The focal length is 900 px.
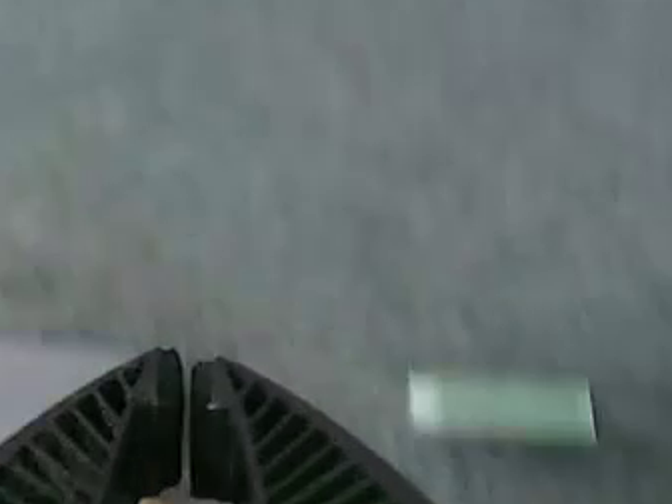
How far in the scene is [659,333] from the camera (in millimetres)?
343

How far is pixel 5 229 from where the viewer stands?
0.363 m

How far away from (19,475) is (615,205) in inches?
12.54

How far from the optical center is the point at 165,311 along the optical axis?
13.55 inches

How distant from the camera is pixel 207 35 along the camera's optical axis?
1.404ft

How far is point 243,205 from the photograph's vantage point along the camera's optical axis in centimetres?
37.2

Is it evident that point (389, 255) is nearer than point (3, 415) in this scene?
No

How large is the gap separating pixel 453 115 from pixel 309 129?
64 mm

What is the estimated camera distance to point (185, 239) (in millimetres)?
362

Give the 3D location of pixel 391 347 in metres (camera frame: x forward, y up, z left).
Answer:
(0.338, -0.035, -0.020)

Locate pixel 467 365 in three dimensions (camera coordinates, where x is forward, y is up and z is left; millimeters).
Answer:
(335, -41, -47)

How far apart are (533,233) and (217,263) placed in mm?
126

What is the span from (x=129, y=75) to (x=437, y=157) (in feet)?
0.485

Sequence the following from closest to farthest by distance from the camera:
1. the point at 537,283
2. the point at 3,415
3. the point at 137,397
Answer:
the point at 137,397 < the point at 3,415 < the point at 537,283

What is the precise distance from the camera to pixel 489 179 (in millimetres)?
382

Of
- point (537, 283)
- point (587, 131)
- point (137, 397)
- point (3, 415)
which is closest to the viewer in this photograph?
point (137, 397)

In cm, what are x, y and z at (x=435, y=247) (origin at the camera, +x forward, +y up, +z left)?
(36.3, 0.2, -3.9)

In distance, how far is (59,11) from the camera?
1.431 ft

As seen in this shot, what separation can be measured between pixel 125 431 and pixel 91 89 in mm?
327

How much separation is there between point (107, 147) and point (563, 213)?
0.195m

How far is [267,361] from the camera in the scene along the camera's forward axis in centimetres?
33.4

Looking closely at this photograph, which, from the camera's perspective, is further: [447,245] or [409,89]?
[409,89]

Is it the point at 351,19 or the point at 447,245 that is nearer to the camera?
the point at 447,245
